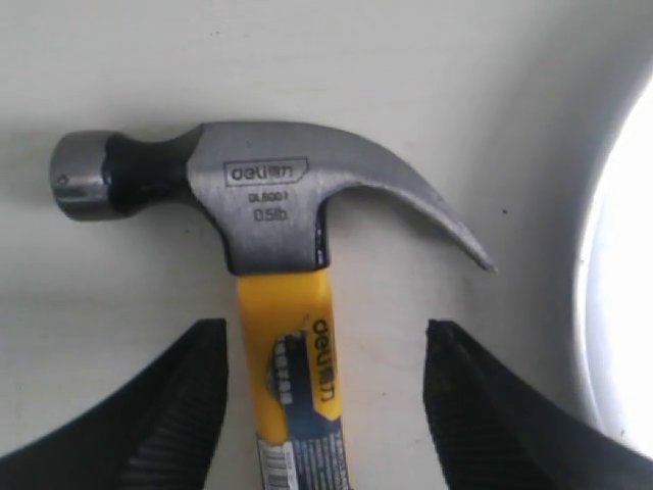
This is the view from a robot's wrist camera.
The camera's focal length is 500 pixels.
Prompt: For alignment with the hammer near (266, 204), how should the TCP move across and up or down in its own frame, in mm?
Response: left 15, then up 36

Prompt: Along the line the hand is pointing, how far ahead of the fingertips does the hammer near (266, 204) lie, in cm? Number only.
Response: 0.7

